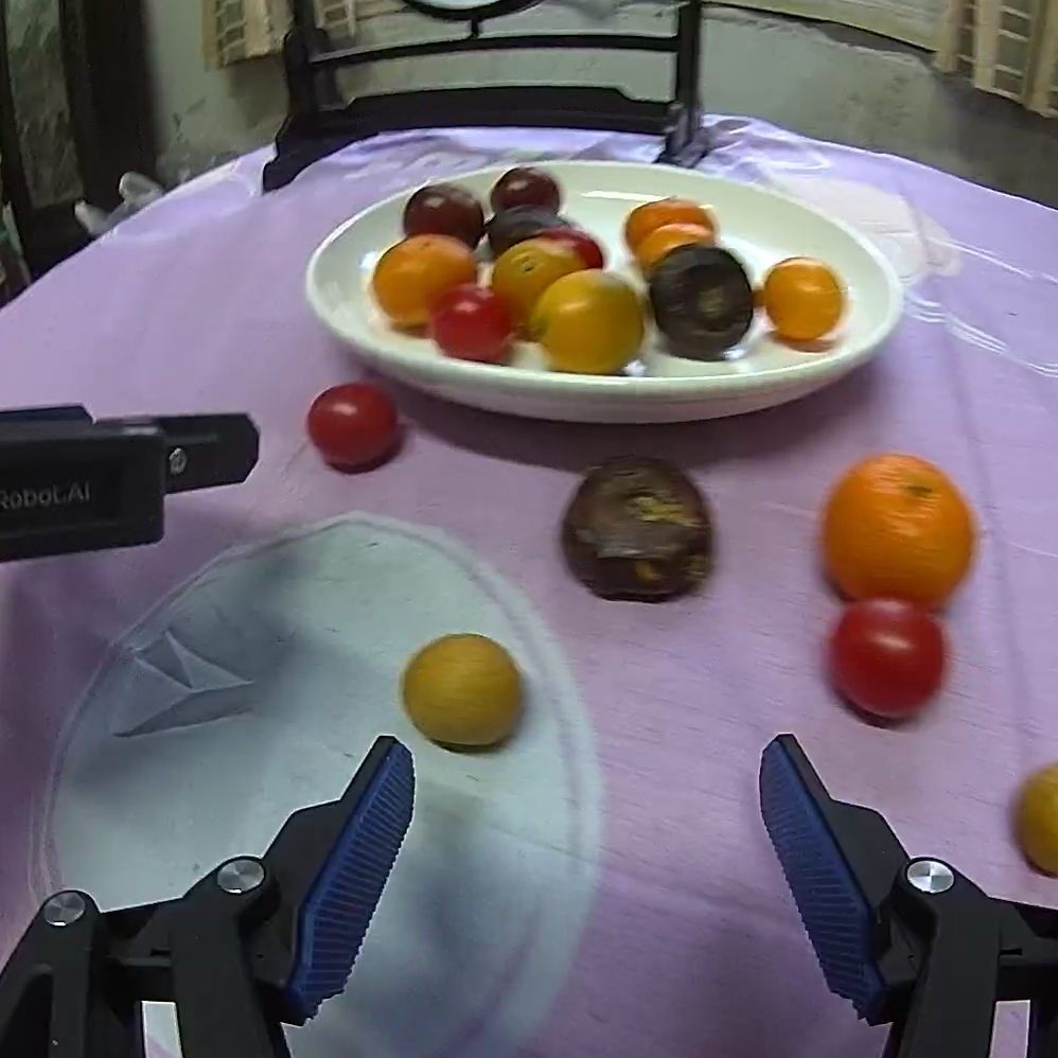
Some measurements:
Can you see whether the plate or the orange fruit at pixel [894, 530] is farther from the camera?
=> plate
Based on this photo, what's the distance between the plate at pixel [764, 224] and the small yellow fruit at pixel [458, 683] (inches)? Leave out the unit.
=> 11.7
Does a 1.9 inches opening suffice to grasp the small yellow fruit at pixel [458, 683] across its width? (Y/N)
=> Y
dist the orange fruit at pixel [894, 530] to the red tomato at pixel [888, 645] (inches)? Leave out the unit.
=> 1.2
